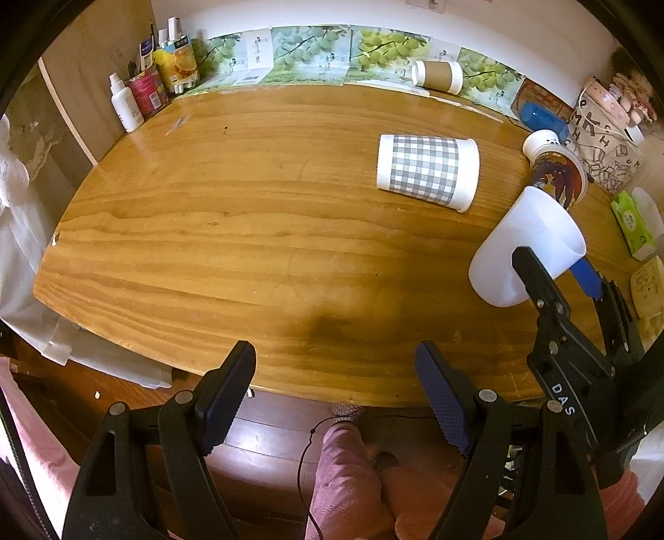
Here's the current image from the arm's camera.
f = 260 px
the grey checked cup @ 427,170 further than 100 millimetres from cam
Yes
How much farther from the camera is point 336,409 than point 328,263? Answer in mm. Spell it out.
Five hundred ninety millimetres
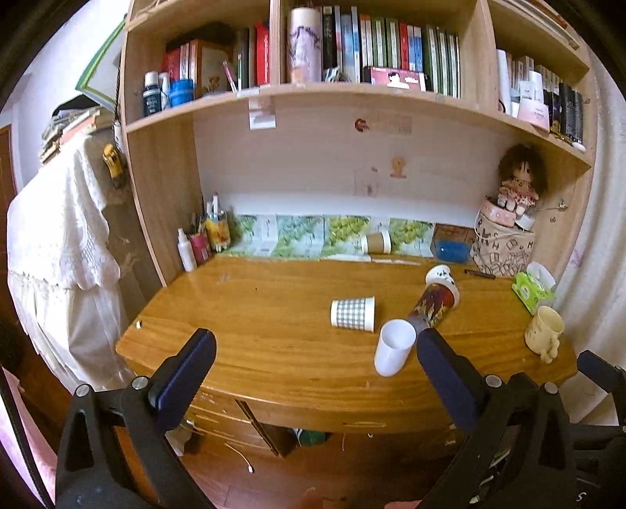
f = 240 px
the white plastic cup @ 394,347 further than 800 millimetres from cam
No
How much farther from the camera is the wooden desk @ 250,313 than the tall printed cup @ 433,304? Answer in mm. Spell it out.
Eighty-seven millimetres
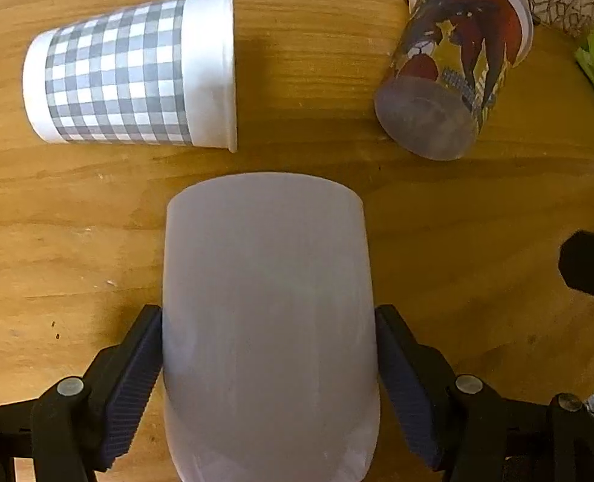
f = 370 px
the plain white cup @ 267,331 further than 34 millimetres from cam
Yes
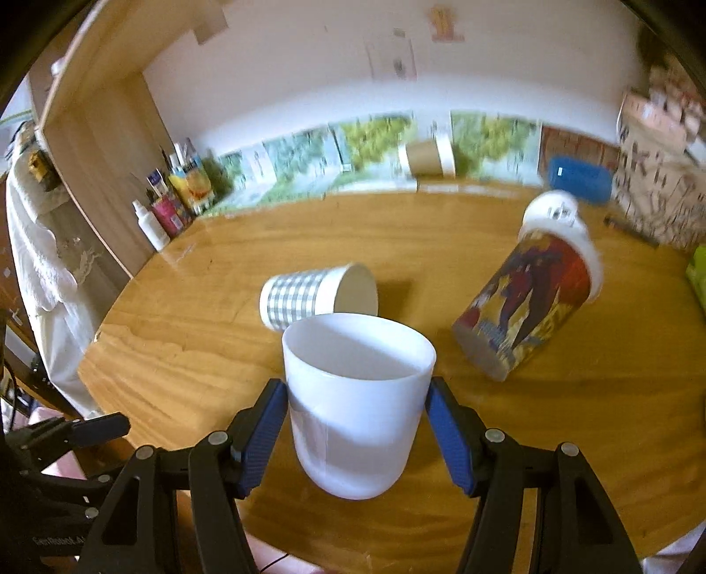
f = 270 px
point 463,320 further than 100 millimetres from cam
Yes
